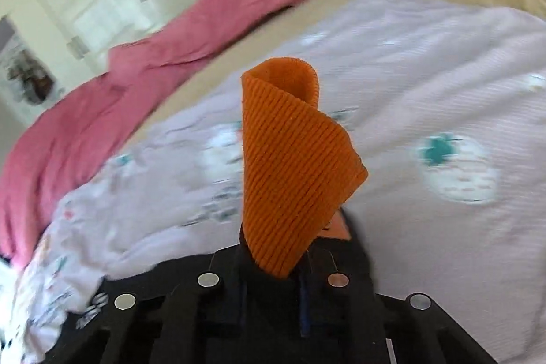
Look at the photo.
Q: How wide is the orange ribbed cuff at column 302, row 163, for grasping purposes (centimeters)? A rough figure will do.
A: The orange ribbed cuff at column 302, row 163: about 4 cm.
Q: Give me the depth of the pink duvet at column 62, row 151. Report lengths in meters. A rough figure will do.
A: Roughly 0.83 m.
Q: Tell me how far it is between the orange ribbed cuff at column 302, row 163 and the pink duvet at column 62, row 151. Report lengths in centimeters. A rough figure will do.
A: It comes to 112 cm.
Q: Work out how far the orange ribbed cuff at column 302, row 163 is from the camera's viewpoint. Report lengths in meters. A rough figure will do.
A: I'd say 0.08 m.
